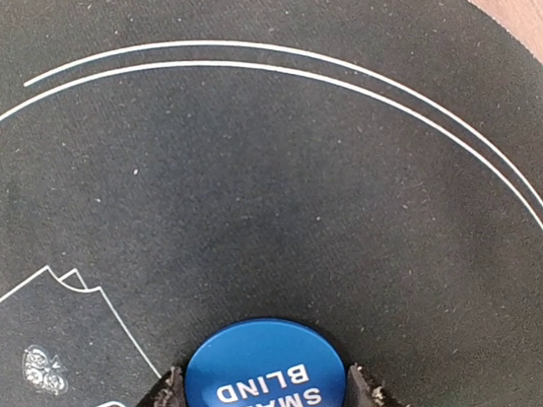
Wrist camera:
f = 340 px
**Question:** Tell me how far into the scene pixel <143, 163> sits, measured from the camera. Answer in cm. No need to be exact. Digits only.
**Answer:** 9

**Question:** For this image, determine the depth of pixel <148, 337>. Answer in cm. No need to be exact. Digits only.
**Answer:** 9

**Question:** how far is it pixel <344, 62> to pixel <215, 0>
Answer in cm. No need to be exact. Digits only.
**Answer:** 4

